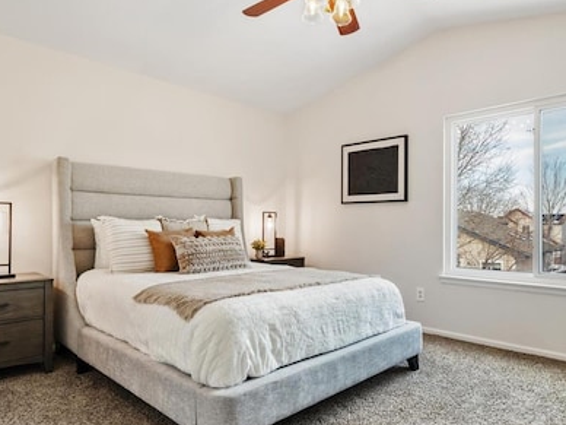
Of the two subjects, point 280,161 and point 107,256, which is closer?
point 107,256

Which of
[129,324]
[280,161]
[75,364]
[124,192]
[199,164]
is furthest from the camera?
[280,161]

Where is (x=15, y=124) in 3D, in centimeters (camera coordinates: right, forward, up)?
(-208, 338, 68)

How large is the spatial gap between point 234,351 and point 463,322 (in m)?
2.68

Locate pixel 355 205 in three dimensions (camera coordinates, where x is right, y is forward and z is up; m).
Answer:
(0.83, 4.55, 0.08)

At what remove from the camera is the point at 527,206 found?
136 inches

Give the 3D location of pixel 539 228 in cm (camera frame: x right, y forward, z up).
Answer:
(221, 334, -14)

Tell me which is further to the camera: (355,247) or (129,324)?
(355,247)

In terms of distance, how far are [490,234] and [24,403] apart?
3813mm

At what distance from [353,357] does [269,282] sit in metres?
0.68

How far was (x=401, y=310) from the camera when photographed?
9.37ft

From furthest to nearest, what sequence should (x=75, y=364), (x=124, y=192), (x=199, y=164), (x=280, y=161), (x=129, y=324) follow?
1. (x=280, y=161)
2. (x=199, y=164)
3. (x=124, y=192)
4. (x=75, y=364)
5. (x=129, y=324)

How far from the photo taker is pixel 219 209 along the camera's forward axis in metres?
4.44

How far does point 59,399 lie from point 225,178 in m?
2.63

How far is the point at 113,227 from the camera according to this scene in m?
3.30

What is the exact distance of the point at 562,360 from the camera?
3.05m

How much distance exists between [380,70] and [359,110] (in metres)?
0.46

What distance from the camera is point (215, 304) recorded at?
6.42 ft

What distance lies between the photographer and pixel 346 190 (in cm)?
462

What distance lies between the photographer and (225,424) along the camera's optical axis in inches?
67.7

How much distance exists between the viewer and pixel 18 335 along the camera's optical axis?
2.92 metres

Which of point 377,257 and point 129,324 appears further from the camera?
point 377,257

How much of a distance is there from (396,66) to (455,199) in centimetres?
151
